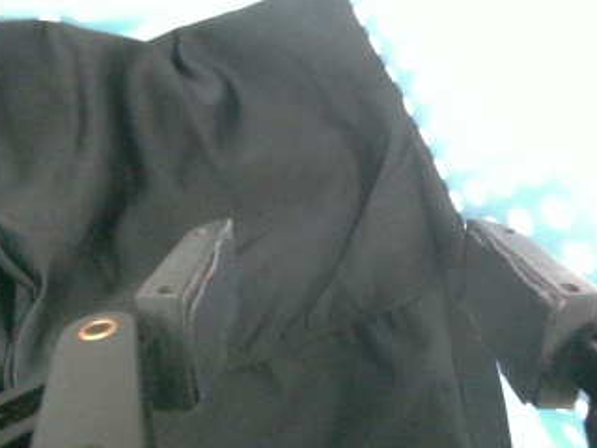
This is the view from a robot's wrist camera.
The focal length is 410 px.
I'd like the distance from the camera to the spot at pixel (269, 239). Looks like 16.6 centimeters.
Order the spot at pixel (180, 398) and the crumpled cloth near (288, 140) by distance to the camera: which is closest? The nearer one is the spot at pixel (180, 398).
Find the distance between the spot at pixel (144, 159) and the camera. It's roughly 16.3 centimeters from the lens.
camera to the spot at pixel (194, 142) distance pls Around 16.6 centimeters.
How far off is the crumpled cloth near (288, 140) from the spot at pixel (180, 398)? Around 11.7 centimeters, point to point.
